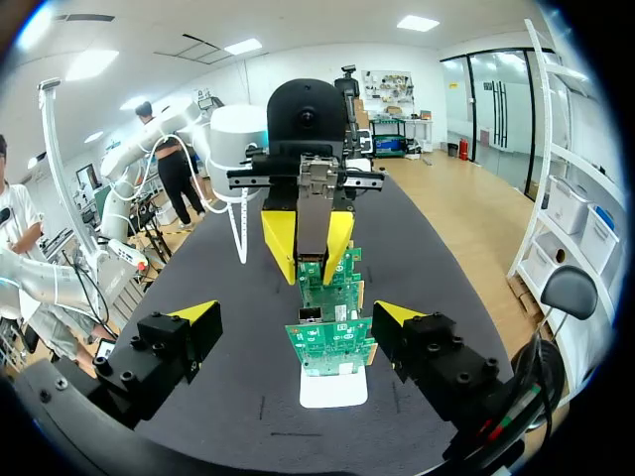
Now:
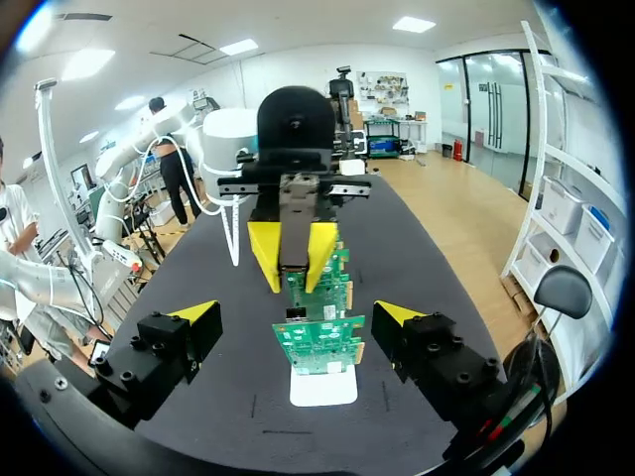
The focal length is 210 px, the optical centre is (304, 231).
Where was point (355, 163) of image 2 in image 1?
[361, 162]
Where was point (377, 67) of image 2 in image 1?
[382, 66]
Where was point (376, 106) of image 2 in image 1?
[381, 105]
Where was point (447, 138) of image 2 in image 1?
[453, 137]
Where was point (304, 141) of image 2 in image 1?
[315, 133]
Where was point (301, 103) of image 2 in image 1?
[312, 95]
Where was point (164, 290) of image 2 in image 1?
[169, 289]
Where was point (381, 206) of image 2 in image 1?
[389, 205]
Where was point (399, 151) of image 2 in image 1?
[405, 150]
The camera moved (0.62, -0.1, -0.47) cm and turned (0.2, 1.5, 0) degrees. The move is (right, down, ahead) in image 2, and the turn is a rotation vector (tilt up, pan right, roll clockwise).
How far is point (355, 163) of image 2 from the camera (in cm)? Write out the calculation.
Same point in image 1: (361, 162)
Lens distortion: small
Without the rotation = (361, 162) rotated by (-0.2, -1.5, 0) degrees = (355, 163)
Shift in x = 355 − 355 = 0 px, too small to triangulate
Estimated depth ≈ 254.9 cm
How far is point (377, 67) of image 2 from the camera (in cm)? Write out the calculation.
Same point in image 1: (382, 66)
Lens distortion: too large to triangulate
Estimated depth ≈ 301.8 cm
